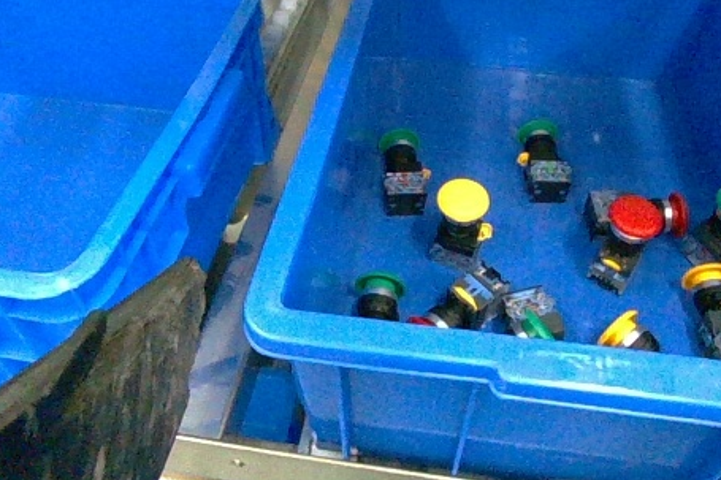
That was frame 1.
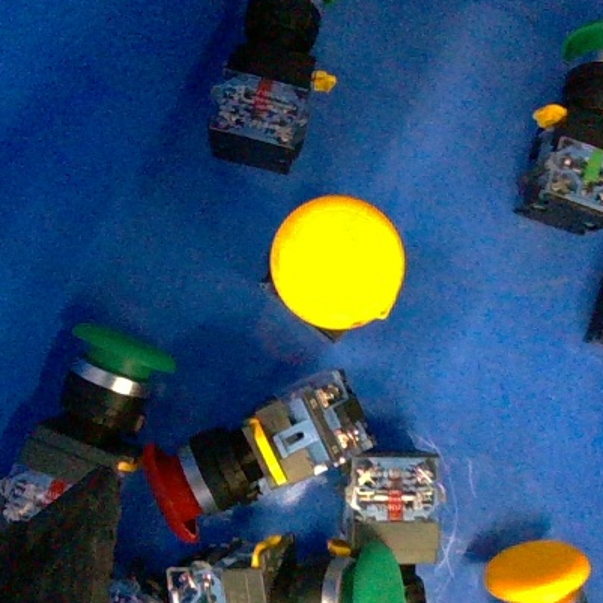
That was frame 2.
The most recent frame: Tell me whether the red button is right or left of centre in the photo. left
